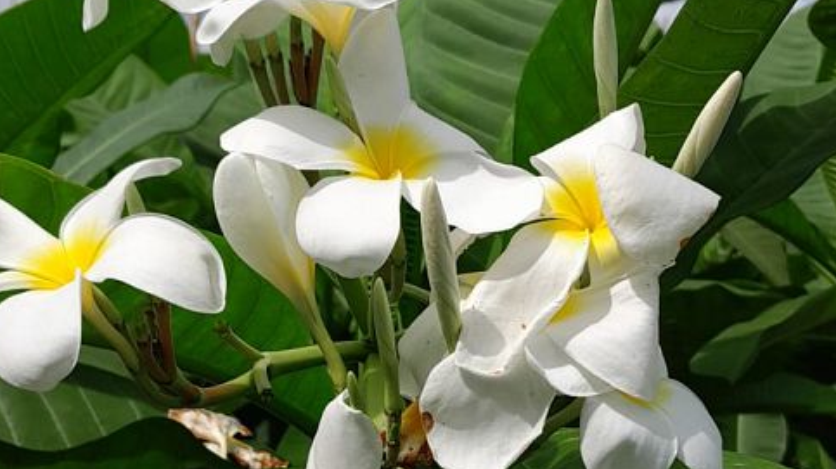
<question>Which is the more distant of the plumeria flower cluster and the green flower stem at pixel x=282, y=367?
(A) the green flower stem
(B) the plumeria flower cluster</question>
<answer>A</answer>
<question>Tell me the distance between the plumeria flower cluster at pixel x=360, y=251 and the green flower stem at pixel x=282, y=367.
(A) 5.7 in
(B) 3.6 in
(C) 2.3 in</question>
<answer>B</answer>
